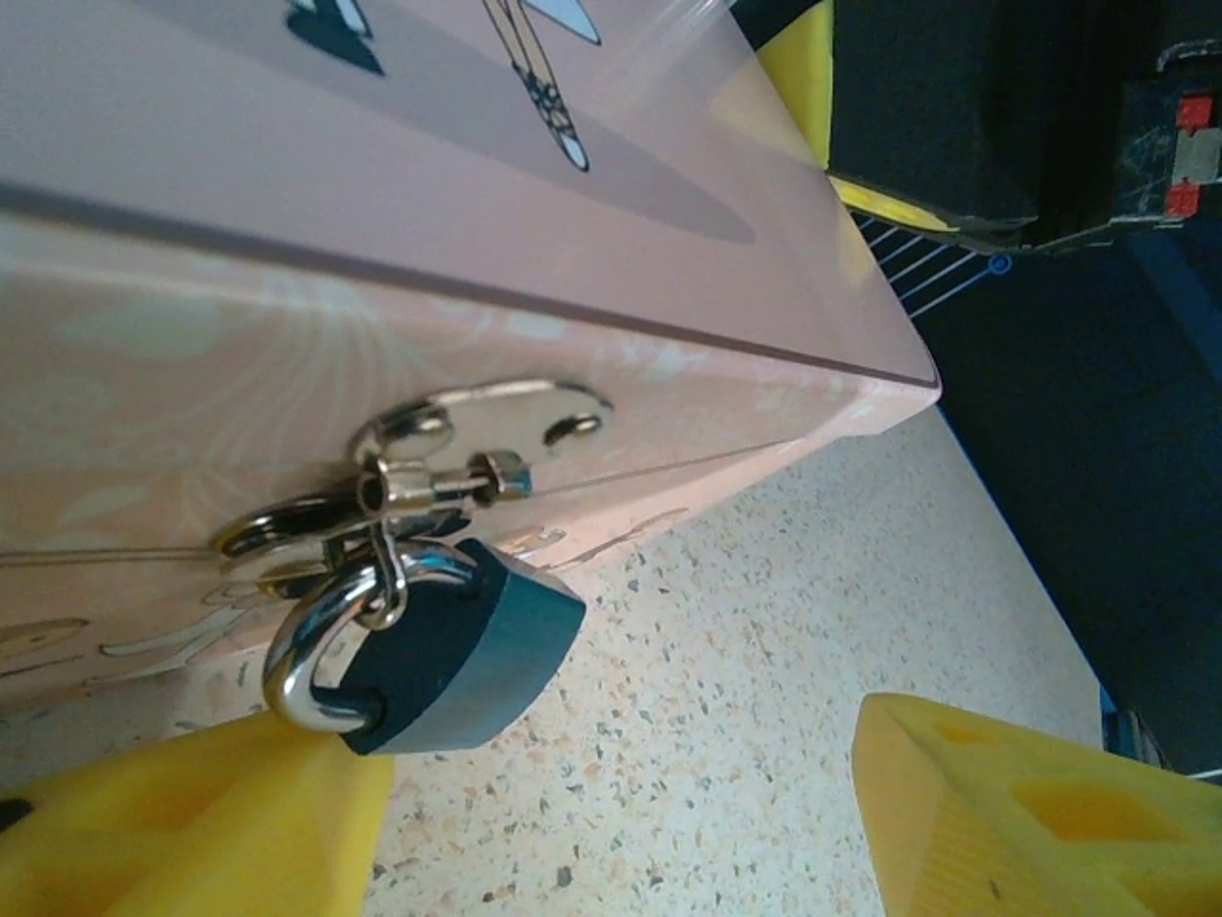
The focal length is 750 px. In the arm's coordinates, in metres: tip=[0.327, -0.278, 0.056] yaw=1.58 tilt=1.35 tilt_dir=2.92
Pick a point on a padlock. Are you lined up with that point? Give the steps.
Padlock: at (485, 631)
Where the gripper would land if it went straight down: (413, 814)
Error right in the picture ≈ -0.026 m (measured parallel to the ground, though from here the point appears right of the landing spot)
Error up in the picture ≈ 0.000 m
Picture right, in the arm's axes = (cos(yaw), sin(yaw)) = (cos(1.58), sin(1.58)) = (-0.009, 1.000)
Picture up, in the arm's axes = (-sin(yaw), cos(yaw)) = (-1.000, -0.009)
Move = error right × picture right + error up × picture up = -0.026 × (-0.009, 1.000) + 0.000 × (-1.000, -0.009) = (0.000, -0.026) m
New position = tip + move = (0.327, -0.278) + (0.000, -0.026) = (0.327, -0.304) m
Length of the move = √(0.000² + (-0.026)²) = 0.026 m
Lined up (within 0.02 m)? 0.026 ≥ 0.02, so no
